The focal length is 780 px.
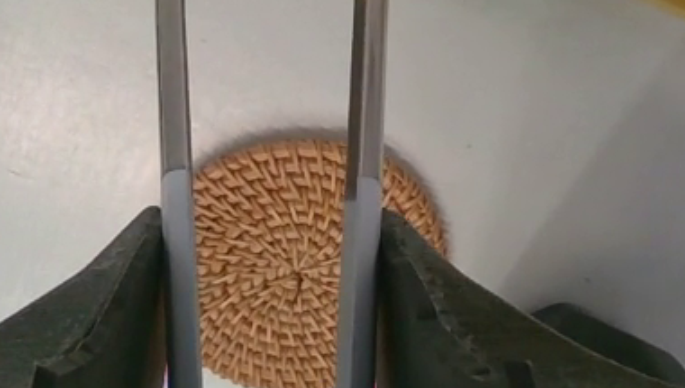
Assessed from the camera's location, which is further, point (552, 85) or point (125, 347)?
point (552, 85)

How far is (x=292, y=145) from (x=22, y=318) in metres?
0.158

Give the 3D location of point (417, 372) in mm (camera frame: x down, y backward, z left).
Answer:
(22, -101, -9)

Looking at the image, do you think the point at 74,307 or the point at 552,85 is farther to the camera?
the point at 552,85

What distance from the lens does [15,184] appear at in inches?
9.92

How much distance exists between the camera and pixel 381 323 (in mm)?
134

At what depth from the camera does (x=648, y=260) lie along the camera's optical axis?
0.890ft

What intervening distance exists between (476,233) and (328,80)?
0.073 m

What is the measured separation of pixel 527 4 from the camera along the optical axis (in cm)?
23.2

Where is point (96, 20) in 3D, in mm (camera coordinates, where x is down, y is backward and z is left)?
(-53, -229, 75)

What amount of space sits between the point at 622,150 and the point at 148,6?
155mm

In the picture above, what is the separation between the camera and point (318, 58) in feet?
0.778

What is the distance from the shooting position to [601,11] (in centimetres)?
23.4

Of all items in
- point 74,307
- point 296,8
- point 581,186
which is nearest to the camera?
point 74,307

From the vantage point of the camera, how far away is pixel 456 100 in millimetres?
244

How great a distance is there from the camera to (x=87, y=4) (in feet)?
0.745

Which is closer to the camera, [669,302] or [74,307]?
[74,307]

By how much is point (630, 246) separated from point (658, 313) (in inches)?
1.16

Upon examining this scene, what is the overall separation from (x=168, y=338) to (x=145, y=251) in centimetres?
1.9

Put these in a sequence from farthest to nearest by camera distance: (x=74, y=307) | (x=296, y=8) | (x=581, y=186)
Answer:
(x=581, y=186)
(x=296, y=8)
(x=74, y=307)

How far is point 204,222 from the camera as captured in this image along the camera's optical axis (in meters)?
0.254

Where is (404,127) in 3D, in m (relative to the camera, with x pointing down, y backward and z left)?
(-0.021, -0.248, -0.019)

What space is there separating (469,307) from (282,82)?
0.504 ft
